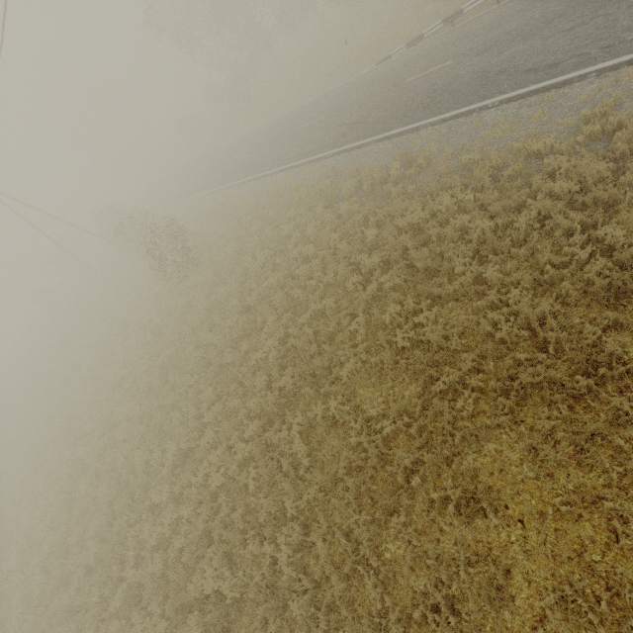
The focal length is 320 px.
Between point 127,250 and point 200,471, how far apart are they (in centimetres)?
2389

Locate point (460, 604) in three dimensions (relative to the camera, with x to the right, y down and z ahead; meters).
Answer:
(2.23, 4.47, 4.91)

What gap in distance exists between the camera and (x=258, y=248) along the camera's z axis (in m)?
14.7

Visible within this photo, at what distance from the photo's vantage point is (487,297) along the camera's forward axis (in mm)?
7133

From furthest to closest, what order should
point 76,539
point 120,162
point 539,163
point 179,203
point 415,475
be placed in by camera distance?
1. point 120,162
2. point 179,203
3. point 76,539
4. point 539,163
5. point 415,475

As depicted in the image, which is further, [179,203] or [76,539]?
[179,203]

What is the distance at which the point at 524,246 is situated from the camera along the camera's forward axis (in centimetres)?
736

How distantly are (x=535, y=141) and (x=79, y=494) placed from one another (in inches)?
783

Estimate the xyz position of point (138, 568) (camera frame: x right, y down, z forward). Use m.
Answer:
(-5.20, 7.37, 9.27)

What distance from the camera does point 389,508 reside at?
6078mm

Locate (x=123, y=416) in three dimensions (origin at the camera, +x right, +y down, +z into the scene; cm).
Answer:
(-848, 440, 1388)

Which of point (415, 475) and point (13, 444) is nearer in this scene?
point (415, 475)

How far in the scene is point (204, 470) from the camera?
9.25m

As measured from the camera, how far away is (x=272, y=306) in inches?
472

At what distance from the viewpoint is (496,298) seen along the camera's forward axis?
7145 millimetres

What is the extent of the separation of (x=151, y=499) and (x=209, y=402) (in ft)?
11.4

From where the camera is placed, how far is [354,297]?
31.7 feet

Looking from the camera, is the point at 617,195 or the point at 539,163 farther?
the point at 539,163

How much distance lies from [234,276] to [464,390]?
11.5 m

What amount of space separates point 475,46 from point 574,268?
1179 centimetres

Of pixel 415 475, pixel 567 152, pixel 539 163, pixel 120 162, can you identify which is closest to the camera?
pixel 415 475
